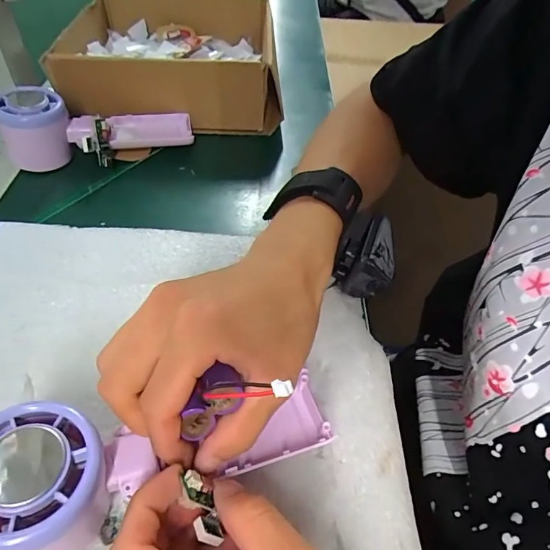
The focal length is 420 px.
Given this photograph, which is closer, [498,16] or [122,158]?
[498,16]

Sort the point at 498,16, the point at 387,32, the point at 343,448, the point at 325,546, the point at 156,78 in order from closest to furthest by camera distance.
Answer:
1. the point at 325,546
2. the point at 343,448
3. the point at 498,16
4. the point at 156,78
5. the point at 387,32

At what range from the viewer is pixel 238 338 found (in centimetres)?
18.2

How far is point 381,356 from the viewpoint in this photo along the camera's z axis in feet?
0.873

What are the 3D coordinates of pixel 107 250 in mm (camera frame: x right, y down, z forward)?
(-123, -18, 304)

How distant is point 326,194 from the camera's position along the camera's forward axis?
26.6cm

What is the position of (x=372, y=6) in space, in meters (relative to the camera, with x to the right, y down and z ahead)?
(0.254, -0.705, 1.094)

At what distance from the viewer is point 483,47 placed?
0.836 feet

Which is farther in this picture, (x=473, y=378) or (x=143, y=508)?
(x=473, y=378)

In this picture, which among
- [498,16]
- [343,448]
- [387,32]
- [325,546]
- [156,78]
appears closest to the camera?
[325,546]

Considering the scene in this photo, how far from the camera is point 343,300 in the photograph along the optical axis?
0.962ft

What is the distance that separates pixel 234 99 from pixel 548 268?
306mm

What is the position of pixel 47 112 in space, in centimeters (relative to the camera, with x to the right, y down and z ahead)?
(-18.9, -13.5, 34.0)

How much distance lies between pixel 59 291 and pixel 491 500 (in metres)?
0.294

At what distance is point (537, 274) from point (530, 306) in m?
0.017

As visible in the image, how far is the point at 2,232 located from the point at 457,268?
388 mm

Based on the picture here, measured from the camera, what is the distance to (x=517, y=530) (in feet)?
0.721

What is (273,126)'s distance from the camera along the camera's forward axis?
42.7 cm

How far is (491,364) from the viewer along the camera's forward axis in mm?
238

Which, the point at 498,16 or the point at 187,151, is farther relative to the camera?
the point at 187,151

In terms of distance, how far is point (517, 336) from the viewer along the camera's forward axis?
227 mm

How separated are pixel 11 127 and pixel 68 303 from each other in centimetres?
17.1

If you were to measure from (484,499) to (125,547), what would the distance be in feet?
0.656
